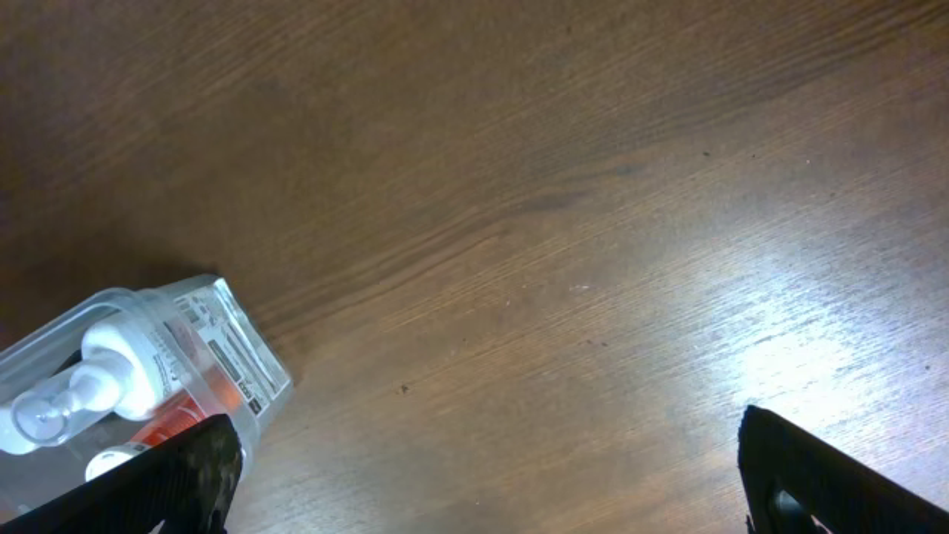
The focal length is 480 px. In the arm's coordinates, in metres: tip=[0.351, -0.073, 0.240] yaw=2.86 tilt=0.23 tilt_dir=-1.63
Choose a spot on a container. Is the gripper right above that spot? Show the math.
Container: pixel (186, 316)
Going straight down, the gripper lands at: (490, 244)
Error right in the image ≈ -0.184 m
Error up in the image ≈ -0.036 m
Image right, in the arm's axes = (cos(yaw), sin(yaw)) = (cos(2.86), sin(2.86)) = (-0.961, 0.278)
Image up, in the arm's axes = (-sin(yaw), cos(yaw)) = (-0.278, -0.961)
Move = error right × image right + error up × image up = -0.184 × (-0.961, 0.278) + (-0.036) × (-0.278, -0.961) = (0.187, -0.017) m
New position = tip + move = (0.351, -0.073) + (0.187, -0.017) = (0.538, -0.090) m
Distance to move = √(0.187² + (-0.017)²) = 0.188 m
Lined up (within 0.02 m)? 0.188 ≥ 0.02, so no
